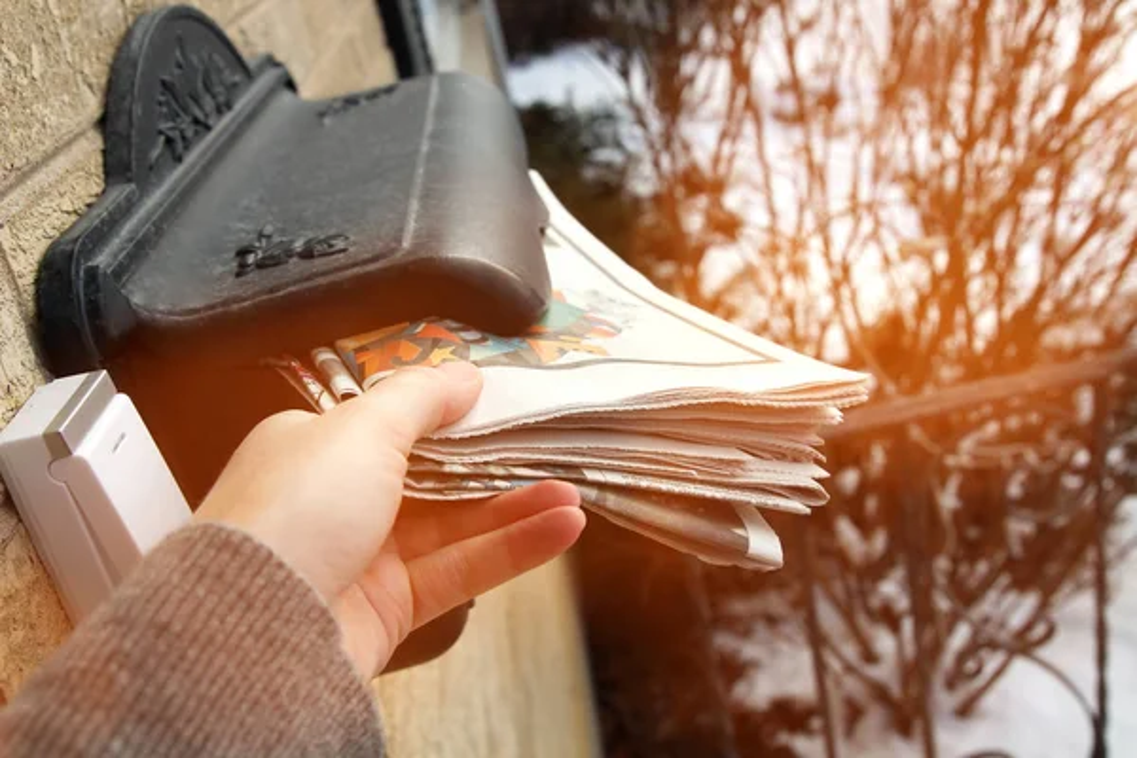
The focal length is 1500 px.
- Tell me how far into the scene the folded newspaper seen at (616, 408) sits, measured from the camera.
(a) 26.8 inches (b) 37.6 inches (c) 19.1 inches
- a
